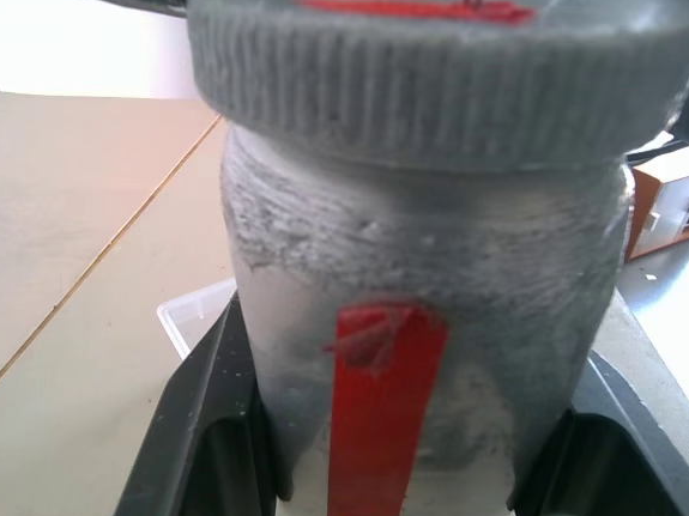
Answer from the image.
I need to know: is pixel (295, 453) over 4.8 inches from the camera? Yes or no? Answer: no
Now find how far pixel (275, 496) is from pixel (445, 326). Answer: approximately 3.7 centimetres
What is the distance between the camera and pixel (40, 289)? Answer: approximately 31.7 centimetres
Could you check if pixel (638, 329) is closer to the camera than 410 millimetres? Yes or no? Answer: yes
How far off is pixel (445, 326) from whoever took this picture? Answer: approximately 5.6 centimetres
